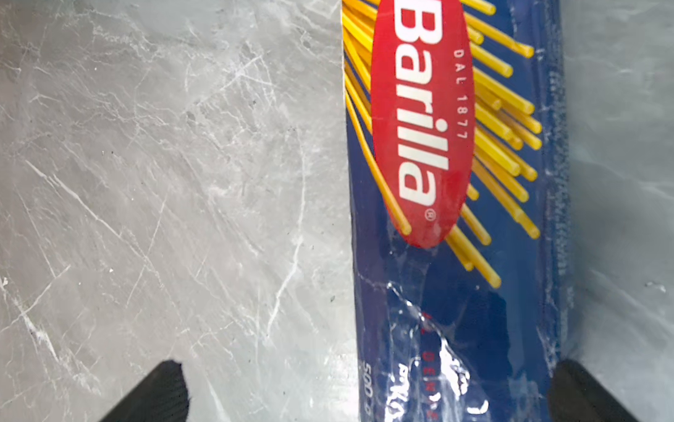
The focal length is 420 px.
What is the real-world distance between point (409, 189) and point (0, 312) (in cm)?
37.8

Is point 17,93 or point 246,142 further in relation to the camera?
point 17,93

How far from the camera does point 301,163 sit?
0.652ft

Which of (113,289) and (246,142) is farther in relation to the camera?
(113,289)

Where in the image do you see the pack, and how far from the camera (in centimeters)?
[442,107], 11.9 centimeters

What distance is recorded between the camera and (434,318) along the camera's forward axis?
12.5 centimetres

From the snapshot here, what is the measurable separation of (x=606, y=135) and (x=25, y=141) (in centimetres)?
38.2

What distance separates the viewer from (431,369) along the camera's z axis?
0.418 feet

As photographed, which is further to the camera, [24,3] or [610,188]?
[24,3]

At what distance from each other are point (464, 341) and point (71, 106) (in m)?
0.297

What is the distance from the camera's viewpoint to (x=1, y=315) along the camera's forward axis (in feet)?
1.192

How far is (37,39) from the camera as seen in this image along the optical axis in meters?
0.317

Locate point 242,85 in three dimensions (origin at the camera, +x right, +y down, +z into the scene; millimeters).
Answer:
(-48, -61, 214)

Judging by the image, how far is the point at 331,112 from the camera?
0.187 meters

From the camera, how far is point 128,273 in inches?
10.79

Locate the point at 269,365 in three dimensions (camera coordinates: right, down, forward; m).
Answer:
(-0.032, 0.068, 0.219)

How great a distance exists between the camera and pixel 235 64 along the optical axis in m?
0.216

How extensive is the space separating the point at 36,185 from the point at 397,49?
31.2 cm
